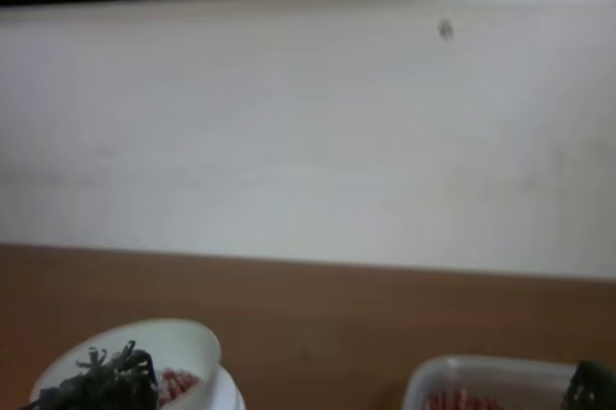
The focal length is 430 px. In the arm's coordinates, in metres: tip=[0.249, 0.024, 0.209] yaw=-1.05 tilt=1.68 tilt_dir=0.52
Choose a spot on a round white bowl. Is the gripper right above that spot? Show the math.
Round white bowl: at (178, 340)
Going straight down, the gripper lands: below the image
Offset right in the image ≈ -0.166 m
Offset up in the image ≈ 0.230 m
Image right, in the arm's axes = (cos(yaw), sin(yaw)) = (cos(-1.05), sin(-1.05)) = (0.498, -0.867)
Image up, in the arm's axes = (-sin(yaw), cos(yaw)) = (0.867, 0.498)
Move = offset right × image right + offset up × image up = -0.166 × (0.498, -0.867) + 0.230 × (0.867, 0.498) = (0.117, 0.258) m
Goal = tip + move = (0.249, 0.024) + (0.117, 0.258) = (0.366, 0.282) m
Distance to move = √(0.117² + 0.258²) = 0.283 m
Lined up (within 0.02 m)? 0.283 ≥ 0.02, so no
